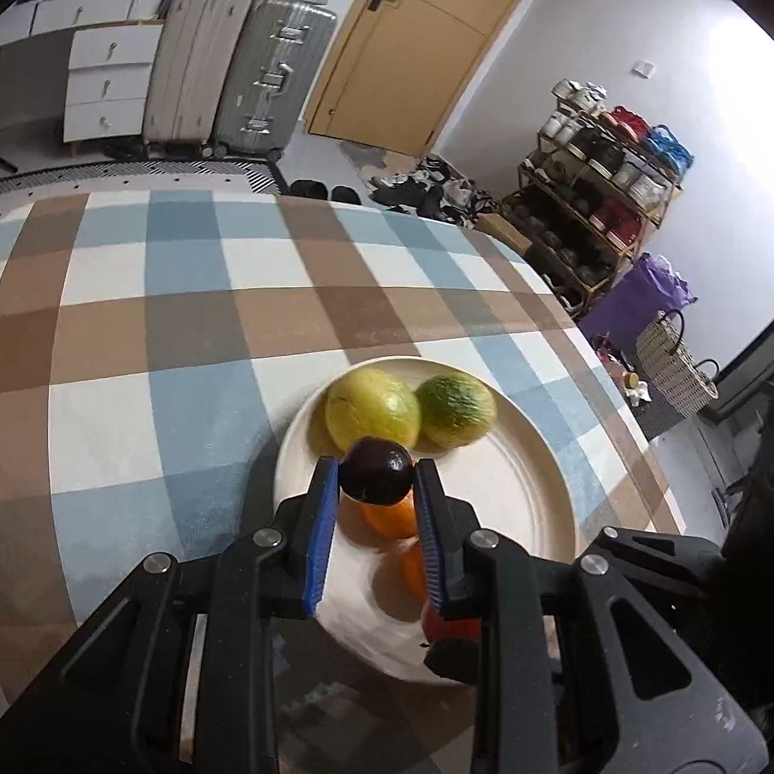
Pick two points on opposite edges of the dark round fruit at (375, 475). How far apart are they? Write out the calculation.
True span: about 2.3 cm
Endpoints: (369, 503), (384, 439)
Span in the image = sqrt((384 - 369)^2 + (503 - 439)^2) = 66 px
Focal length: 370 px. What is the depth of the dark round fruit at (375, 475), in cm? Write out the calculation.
Distance from the camera = focal length * true span / span in the image = 370 * 2.3 / 66 = 12.9 cm
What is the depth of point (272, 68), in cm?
100.1
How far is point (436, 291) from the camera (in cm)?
35.5
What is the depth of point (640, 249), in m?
1.221
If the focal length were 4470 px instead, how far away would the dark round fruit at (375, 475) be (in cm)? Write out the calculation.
Distance from the camera = focal length * true span / span in the image = 4470 * 2.3 / 66 = 155.8 cm
